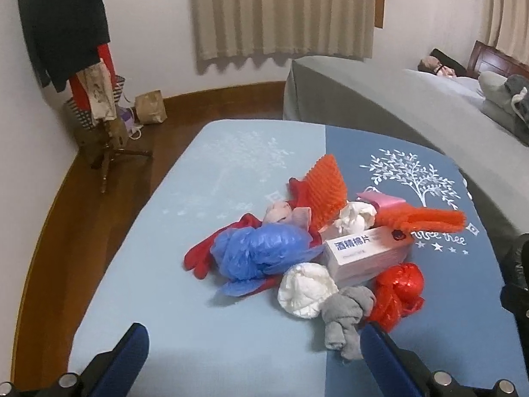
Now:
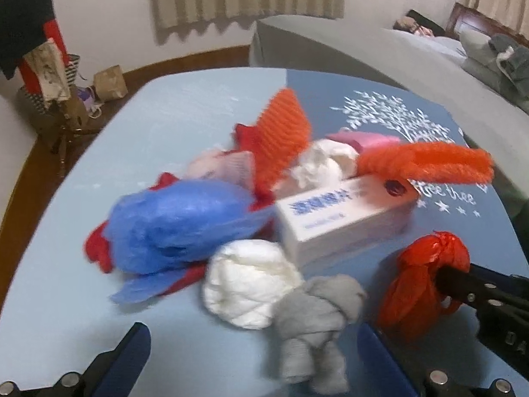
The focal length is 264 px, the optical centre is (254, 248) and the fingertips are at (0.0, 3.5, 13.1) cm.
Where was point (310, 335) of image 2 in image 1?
[343, 318]
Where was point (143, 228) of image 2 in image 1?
[248, 250]
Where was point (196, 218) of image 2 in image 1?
[281, 247]
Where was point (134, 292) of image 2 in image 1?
[236, 290]
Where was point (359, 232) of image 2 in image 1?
[373, 262]
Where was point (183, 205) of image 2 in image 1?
[274, 239]
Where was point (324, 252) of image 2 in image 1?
[351, 273]
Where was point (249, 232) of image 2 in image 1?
[309, 258]
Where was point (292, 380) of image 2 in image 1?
[331, 346]
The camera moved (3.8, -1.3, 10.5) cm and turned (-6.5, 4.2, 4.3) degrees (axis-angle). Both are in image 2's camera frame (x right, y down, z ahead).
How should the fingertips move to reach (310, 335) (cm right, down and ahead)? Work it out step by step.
Match in image 1: (343, 318)
Lens distortion: small
Without the rotation = (343, 318) rotated by (6.5, -4.2, -4.3) degrees = (324, 280)
Shift in y = 280 - 335 = -55 px
Pixels from centre = 280 - 248 = 32 px
Depth = (focal length * move down - pixels from centre * move ahead) / shift = (264 * (-1.3) - 32 * 10.5) / (-55) = (-343.2 - 336) / (-55) = -679.2 / (-55) = 12.3 cm
Right of the camera ~ 2.8 cm
Down from the camera ~ 4.3 cm
From the fingertips = (right, down, depth) - fingertips = (2.8, 4.3, 12.3) - (0.0, 3.5, 13.1) = (2.8, 0.8, -0.8) cm
Between the fingers? maybe
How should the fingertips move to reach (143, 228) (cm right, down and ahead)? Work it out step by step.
Match in image 1: (248, 250)
Lens distortion: too large to triangulate
Depth by eye ~ 13.5 cm
Right of the camera ~ -6.1 cm
Down from the camera ~ -1.1 cm
From the fingertips = (right, down, depth) - fingertips = (-6.1, -1.1, 13.5) - (0.0, 3.5, 13.1) = (-6.1, -4.6, 0.4) cm
Between the fingers? no
